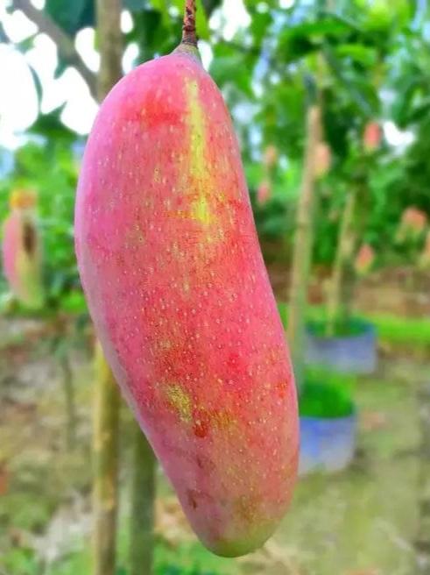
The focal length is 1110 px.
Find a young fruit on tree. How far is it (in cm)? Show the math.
Pixel: (322, 159)
Edges: (320, 177), (324, 142)
Size in the image = sqrt((324 - 320)^2 + (177 - 142)^2) = 35 px
Real size: about 15.1 cm
Distance from the camera = focal length * real size / size in the image = 1110 * 15.1 / 35 = 478.9 cm
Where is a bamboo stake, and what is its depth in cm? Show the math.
Pixel: (303, 244)
Edges: (298, 381), (313, 105)
Size in the image = sqrt((313 - 298)^2 + (381 - 105)^2) = 276 px
Real size: about 118.9 cm
Distance from the camera = focal length * real size / size in the image = 1110 * 118.9 / 276 = 478.2 cm
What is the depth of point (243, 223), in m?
2.384
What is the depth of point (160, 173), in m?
2.346
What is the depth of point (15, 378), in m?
6.517
